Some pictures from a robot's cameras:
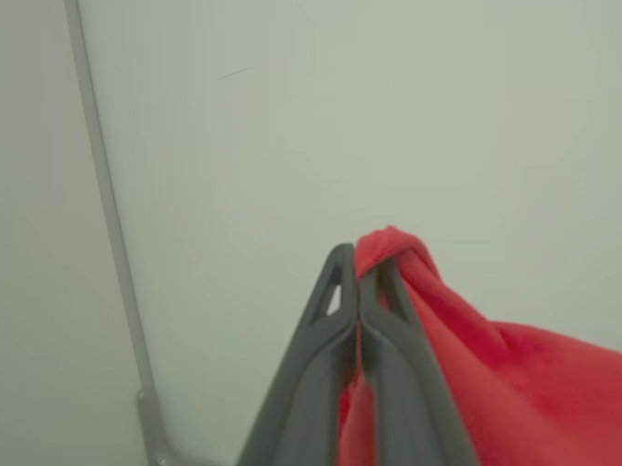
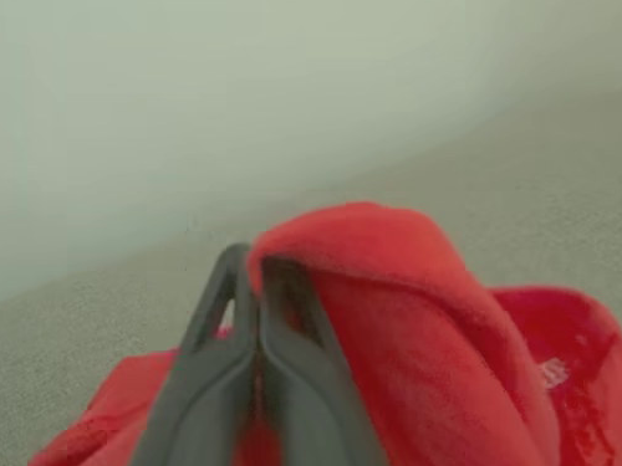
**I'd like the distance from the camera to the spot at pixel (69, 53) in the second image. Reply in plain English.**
The camera is separated from the spot at pixel (69, 53) in the second image by 61 centimetres.

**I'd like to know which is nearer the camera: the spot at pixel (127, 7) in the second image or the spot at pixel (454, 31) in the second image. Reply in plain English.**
Comparing the spot at pixel (127, 7) in the second image and the spot at pixel (454, 31) in the second image, the smaller distance from the camera belongs to the spot at pixel (127, 7) in the second image.

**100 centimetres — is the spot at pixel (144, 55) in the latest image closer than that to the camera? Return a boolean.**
True

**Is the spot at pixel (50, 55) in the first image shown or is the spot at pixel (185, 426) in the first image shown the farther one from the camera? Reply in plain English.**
Between the spot at pixel (50, 55) in the first image shown and the spot at pixel (185, 426) in the first image shown, the object deeper in the scene is the spot at pixel (185, 426) in the first image shown.

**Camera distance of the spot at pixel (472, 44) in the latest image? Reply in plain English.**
Relative to the camera, the spot at pixel (472, 44) in the latest image sits at a depth of 88 centimetres.

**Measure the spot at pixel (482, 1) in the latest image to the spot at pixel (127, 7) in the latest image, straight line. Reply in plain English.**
Going straight from the spot at pixel (482, 1) in the latest image to the spot at pixel (127, 7) in the latest image covers 48 centimetres.

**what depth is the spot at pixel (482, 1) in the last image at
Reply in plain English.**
The range from the camera to the spot at pixel (482, 1) in the last image is 86 centimetres.

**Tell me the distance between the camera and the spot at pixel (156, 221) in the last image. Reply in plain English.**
The distance between the lens and the spot at pixel (156, 221) in the last image is 76 centimetres.

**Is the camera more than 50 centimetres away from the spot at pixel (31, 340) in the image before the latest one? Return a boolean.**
True

